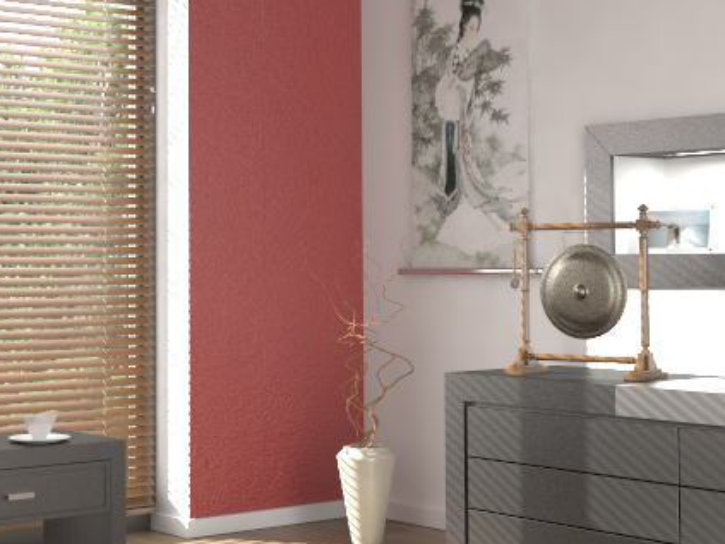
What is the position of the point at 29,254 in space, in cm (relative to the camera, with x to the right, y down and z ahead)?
(-113, -6, 509)

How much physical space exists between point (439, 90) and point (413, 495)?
4.78 feet

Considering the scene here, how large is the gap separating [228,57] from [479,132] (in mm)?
920

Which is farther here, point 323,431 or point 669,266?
point 323,431

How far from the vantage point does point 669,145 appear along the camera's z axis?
4670 mm

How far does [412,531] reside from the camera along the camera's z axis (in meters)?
5.40

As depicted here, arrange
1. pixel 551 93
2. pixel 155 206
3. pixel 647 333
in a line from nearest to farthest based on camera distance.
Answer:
pixel 647 333 → pixel 551 93 → pixel 155 206

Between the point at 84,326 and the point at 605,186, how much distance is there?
71.9 inches

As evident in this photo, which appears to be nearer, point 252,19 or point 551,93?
point 551,93

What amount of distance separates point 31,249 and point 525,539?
6.16 feet

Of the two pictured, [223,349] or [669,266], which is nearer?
[669,266]

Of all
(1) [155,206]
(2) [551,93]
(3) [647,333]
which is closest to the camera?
(3) [647,333]

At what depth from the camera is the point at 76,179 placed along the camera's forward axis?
5.14m

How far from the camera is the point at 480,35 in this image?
5.26 meters

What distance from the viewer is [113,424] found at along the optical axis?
5236 mm

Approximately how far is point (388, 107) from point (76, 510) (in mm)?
2058

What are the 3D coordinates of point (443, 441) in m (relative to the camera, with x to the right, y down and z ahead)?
(0.28, 0.60, 5.44)

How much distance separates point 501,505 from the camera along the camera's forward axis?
447 cm

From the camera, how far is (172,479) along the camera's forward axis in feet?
17.4

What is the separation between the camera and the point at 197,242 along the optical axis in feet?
17.2

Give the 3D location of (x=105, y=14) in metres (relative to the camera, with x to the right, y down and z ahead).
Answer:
(-0.91, -0.91, 5.28)

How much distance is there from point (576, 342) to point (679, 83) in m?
0.90

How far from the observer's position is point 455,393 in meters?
4.60
